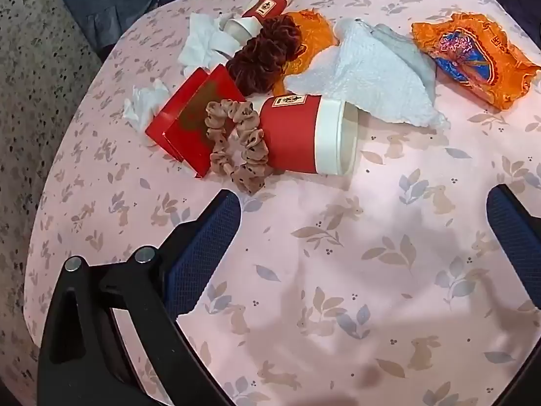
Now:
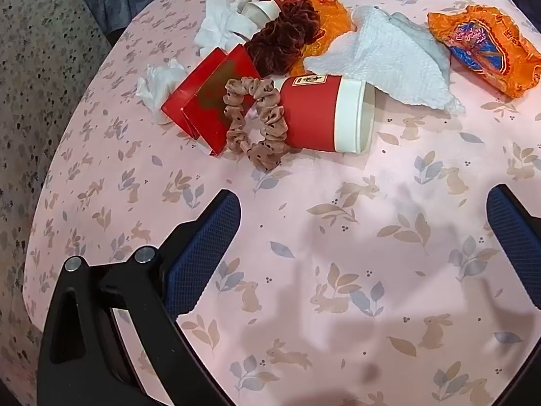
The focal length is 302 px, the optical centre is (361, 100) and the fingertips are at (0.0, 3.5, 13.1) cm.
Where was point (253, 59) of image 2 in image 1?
[235, 78]
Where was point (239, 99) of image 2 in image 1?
[220, 122]
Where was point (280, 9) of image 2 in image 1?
[261, 25]
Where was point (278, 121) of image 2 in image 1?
[258, 145]
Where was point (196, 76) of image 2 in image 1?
[179, 98]
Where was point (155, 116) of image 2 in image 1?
[142, 138]
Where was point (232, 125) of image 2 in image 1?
[215, 148]
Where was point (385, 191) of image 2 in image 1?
[369, 212]
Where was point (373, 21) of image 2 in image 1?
[354, 36]
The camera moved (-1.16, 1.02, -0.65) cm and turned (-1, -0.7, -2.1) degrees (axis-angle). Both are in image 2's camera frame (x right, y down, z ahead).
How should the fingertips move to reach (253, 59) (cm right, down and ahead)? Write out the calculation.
Same point in image 1: (235, 78)
Lens distortion: too large to triangulate
Estimated depth: about 29.8 cm
Right of the camera: about -11.1 cm
Down from the camera: about -4.3 cm
Offset = (right, down, depth) - fingertips = (-11.1, -4.3, 29.8) - (0.0, 3.5, 13.1) = (-11.1, -7.8, 16.7) cm
Between the fingers? no
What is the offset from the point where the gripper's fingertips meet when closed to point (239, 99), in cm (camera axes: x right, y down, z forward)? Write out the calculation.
Same point in image 1: (220, 122)
Lens distortion: too large to triangulate
Estimated depth: about 23.5 cm
Right of the camera: about -10.1 cm
Down from the camera: about 0.0 cm
Offset = (right, down, depth) - fingertips = (-10.1, 0.0, 23.5) - (0.0, 3.5, 13.1) = (-10.1, -3.5, 10.4) cm
Between the fingers? no
